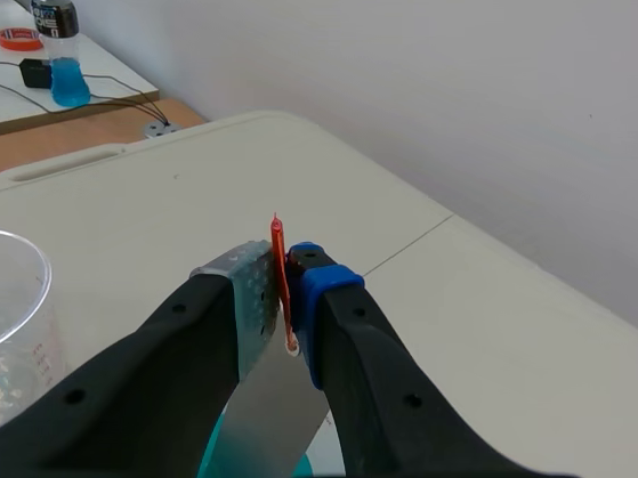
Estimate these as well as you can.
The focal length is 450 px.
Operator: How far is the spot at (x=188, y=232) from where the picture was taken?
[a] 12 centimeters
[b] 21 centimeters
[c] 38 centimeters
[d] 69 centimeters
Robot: c
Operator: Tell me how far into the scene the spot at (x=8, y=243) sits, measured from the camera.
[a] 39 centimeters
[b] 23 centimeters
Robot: b
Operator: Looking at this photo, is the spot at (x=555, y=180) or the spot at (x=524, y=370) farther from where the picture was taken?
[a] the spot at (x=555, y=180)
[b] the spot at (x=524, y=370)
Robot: a
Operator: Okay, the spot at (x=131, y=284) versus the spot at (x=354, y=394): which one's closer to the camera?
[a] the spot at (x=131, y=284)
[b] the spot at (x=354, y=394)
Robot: b
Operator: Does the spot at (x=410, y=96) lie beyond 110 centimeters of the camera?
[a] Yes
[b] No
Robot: b
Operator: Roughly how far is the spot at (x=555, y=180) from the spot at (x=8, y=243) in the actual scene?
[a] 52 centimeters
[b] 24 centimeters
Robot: a
